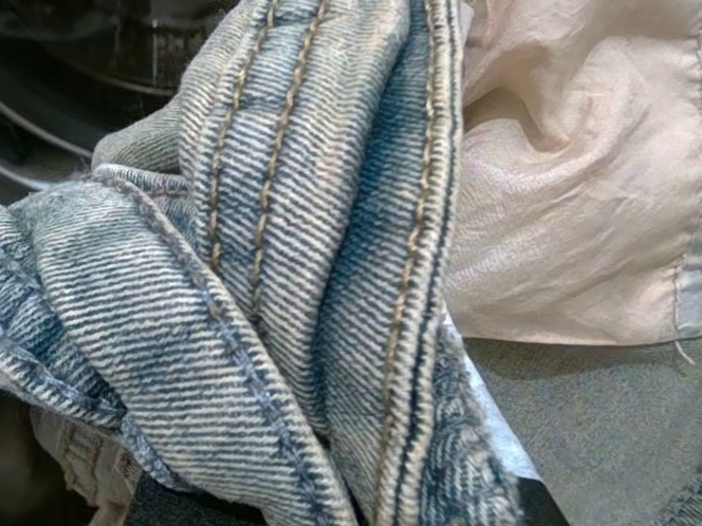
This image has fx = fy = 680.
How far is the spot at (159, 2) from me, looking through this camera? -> ~0.497 meters.
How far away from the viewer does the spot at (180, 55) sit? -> ~0.536 meters.
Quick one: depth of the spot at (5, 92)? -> ~0.511 meters.
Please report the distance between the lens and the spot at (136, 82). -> ~0.544 meters.
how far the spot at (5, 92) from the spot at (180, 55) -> ~0.143 meters.
